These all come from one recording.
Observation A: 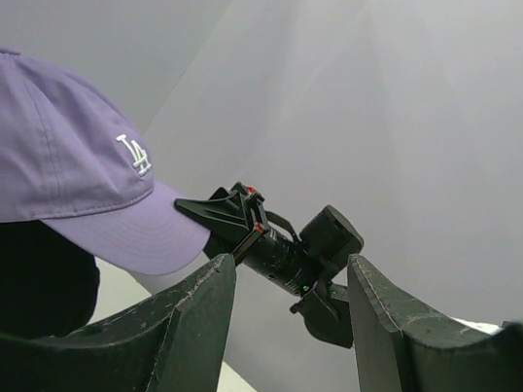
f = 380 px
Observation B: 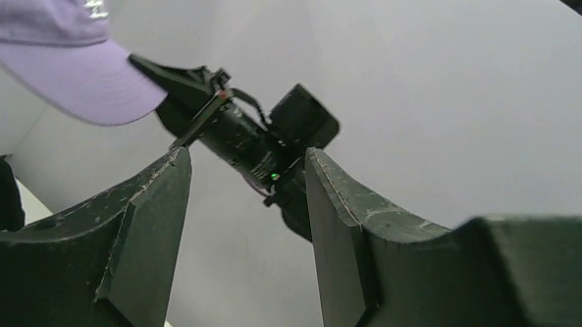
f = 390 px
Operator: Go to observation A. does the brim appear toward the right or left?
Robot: left
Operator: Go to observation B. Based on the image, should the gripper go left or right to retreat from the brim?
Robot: right
